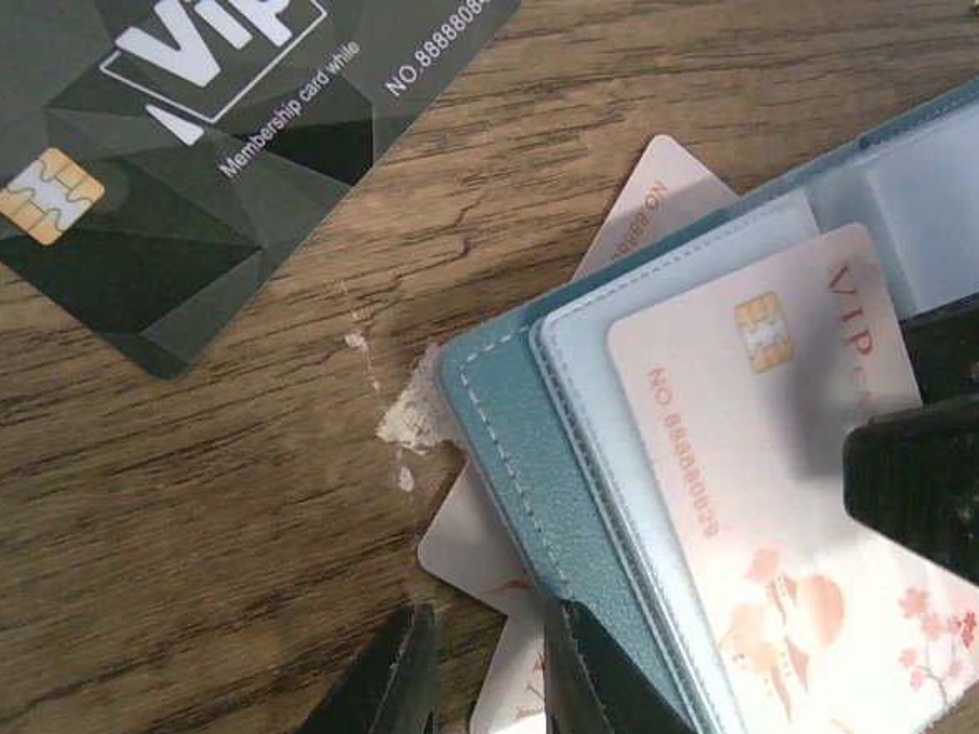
In the wrist camera view, aligning the jaws with the dark VIP card near (x=150, y=150) takes a move of 47 mm left and 66 mm up.
Relative to the jaws and in their own frame, the white VIP card near (x=849, y=641) is 60 mm right, 10 mm down and 10 mm forward.
The axial distance from the jaws to the dark VIP card near (x=150, y=150) is 24 mm.
